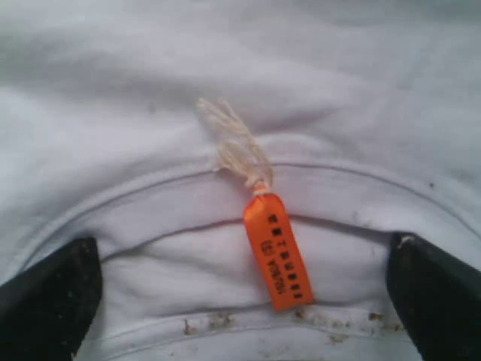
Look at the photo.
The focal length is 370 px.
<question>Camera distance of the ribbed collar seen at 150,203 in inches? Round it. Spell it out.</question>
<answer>Five inches</answer>
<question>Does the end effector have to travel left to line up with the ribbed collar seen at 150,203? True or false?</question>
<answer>True</answer>
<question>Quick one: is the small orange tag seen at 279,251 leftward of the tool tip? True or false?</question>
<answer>False</answer>
